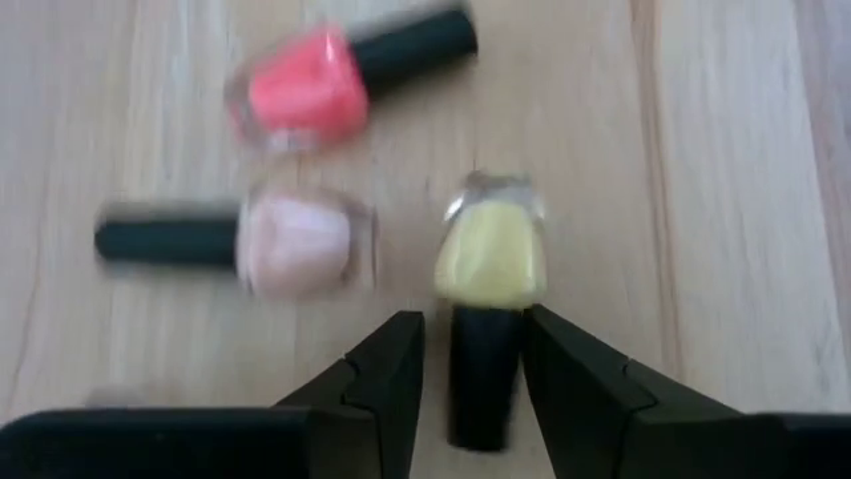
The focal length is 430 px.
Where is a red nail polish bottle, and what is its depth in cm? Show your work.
Location: (302, 92)
Edges: (234, 122), (472, 26)
Size in pixels = √((472 − 234)² + (122 − 26)²) = 257 px
Real size ≈ 6.0 cm
Depth = focal length × real size ÷ size in pixels = 430 × 6.0 ÷ 257 = 10.0 cm
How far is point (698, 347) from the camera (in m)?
0.102
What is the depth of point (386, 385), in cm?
6.5
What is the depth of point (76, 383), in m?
0.095
